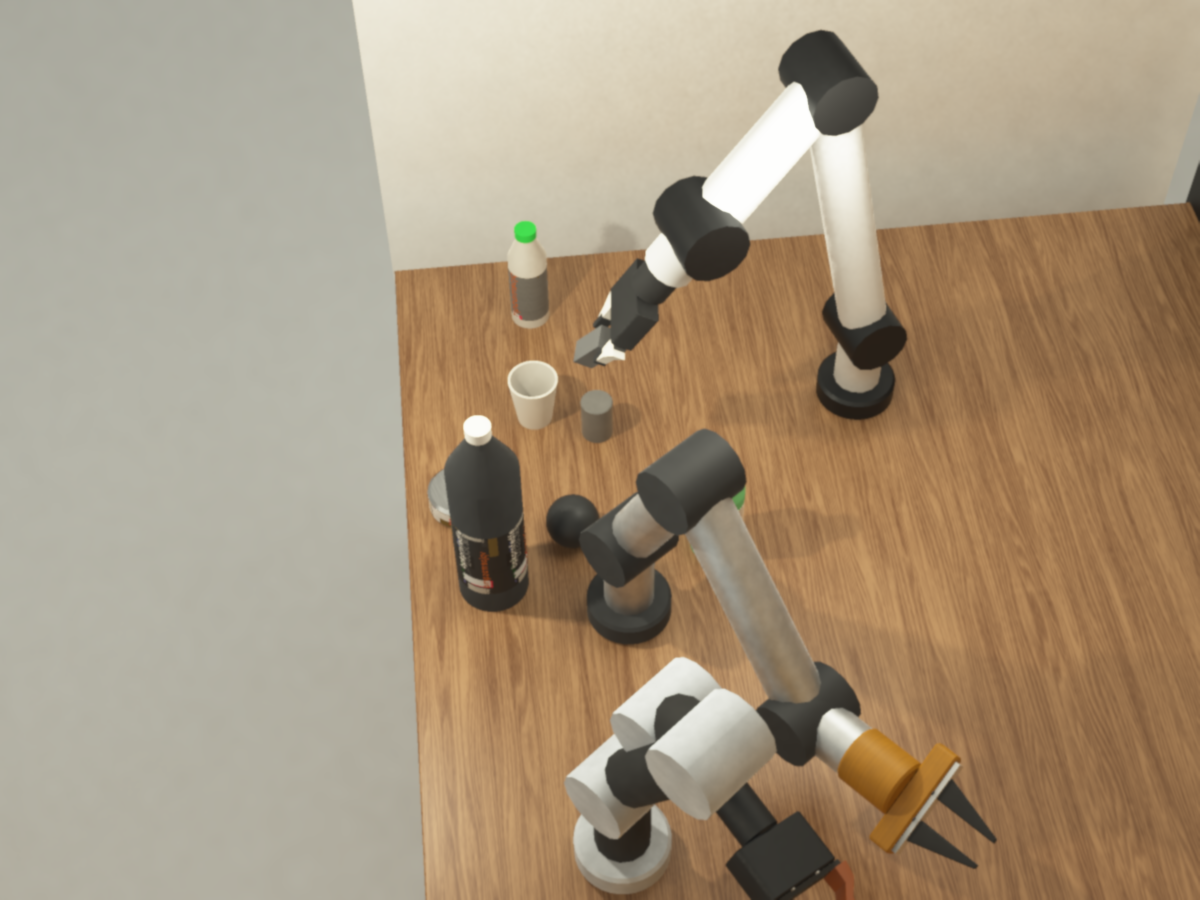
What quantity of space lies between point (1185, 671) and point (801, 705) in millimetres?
537

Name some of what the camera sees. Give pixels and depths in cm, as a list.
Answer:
- cup (533,393): 239.1 cm
- block (591,346): 211.0 cm

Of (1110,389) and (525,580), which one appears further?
(1110,389)

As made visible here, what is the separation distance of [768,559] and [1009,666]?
12.75 inches

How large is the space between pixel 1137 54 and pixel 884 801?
1253 millimetres

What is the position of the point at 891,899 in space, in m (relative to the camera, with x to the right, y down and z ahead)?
(0.322, 0.496, 1.956)

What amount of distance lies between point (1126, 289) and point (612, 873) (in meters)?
1.17

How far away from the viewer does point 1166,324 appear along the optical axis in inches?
97.75

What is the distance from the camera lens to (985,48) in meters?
2.50

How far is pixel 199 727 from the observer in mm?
3072

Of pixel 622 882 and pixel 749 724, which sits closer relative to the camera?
pixel 749 724

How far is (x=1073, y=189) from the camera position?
2.74 m

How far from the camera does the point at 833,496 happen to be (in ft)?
7.56

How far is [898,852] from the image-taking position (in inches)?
73.28

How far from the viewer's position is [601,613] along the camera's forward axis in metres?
2.15

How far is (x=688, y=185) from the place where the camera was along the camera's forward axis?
6.388 feet

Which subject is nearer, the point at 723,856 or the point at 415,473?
the point at 723,856

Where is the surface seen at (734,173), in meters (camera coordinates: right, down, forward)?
(0.146, -0.301, 1.928)
